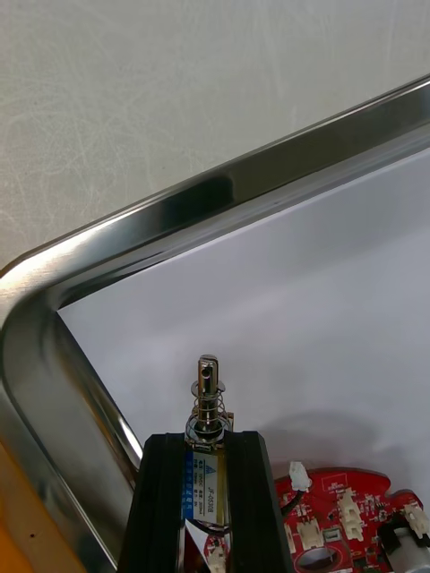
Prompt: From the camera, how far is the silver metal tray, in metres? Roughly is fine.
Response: In this image, the depth of the silver metal tray is roughly 0.12 meters.

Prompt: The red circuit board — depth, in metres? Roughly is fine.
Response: In this image, the depth of the red circuit board is roughly 0.14 meters.

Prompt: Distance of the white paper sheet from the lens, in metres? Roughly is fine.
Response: The white paper sheet is at a depth of 0.13 meters.

